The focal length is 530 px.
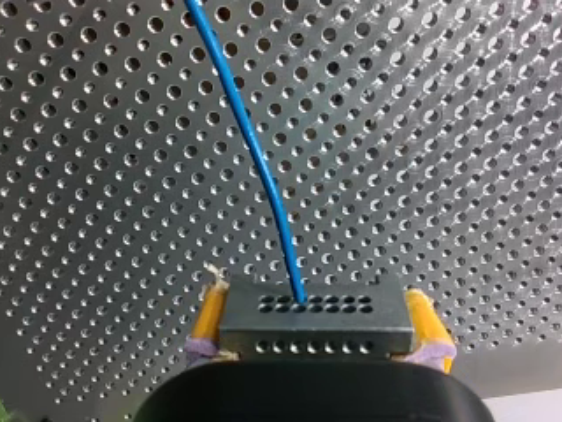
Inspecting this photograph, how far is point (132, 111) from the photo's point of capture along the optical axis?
34.8 cm

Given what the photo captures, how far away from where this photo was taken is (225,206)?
1.233 ft

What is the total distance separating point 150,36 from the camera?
1.053 feet

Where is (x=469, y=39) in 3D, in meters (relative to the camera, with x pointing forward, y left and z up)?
(0.320, -0.115, 0.104)

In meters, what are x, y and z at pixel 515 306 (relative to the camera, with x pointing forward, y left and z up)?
(0.420, -0.191, -0.078)

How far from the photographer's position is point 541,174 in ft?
1.192

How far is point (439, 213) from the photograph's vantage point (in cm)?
37.9

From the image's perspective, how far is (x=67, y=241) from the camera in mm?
390

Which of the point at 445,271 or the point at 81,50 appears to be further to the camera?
the point at 445,271

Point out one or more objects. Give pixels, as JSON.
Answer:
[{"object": "connector", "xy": [313, 312]}]

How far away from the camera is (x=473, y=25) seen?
31.6 cm

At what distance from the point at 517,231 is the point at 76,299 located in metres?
0.339

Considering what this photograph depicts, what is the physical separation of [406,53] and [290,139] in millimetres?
90

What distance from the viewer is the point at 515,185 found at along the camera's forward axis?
37.1cm

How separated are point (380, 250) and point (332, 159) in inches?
3.41

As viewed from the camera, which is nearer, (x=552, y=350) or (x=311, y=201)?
(x=311, y=201)

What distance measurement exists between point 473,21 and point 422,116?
6.3 centimetres

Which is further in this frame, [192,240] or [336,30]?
[192,240]
